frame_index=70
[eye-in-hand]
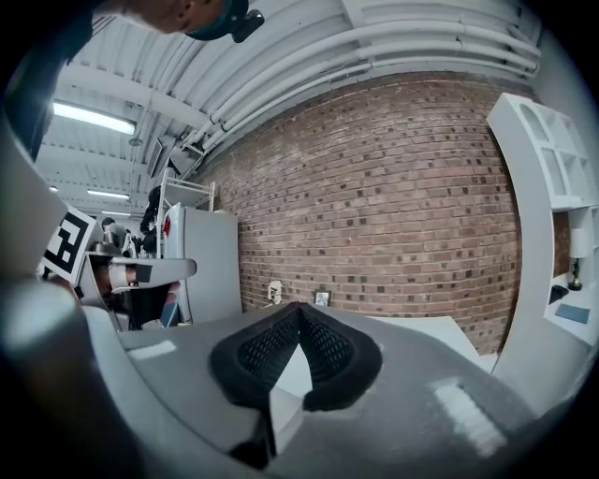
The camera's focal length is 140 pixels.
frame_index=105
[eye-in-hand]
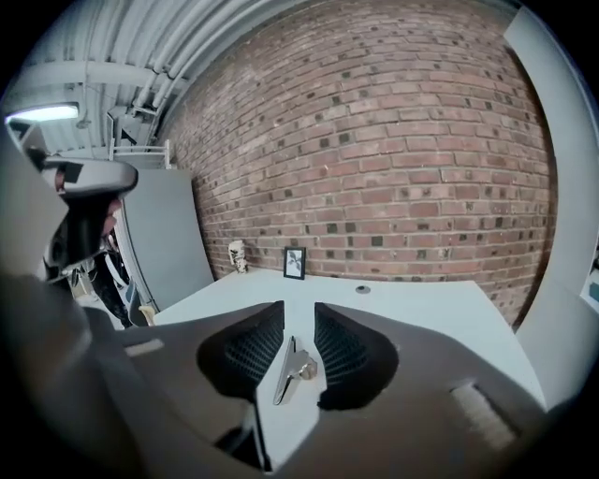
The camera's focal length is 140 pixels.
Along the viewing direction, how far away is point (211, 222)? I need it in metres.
0.929 meters

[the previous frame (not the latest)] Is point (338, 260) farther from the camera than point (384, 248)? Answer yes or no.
yes

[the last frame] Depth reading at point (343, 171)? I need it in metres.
0.481 meters

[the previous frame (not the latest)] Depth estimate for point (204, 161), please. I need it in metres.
1.824 meters

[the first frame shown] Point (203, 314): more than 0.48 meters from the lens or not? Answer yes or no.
yes

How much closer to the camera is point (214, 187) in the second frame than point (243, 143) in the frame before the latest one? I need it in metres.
0.535 meters

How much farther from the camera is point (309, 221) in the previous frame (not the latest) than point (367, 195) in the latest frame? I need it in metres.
0.475 meters

